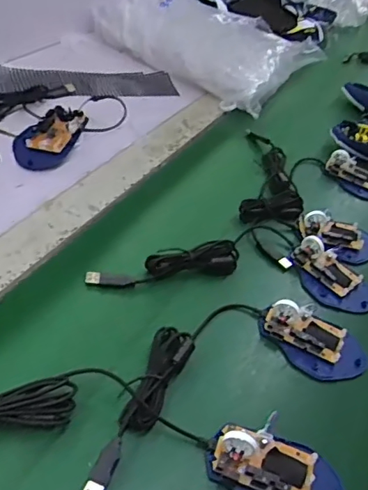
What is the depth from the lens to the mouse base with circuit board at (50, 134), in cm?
63.5
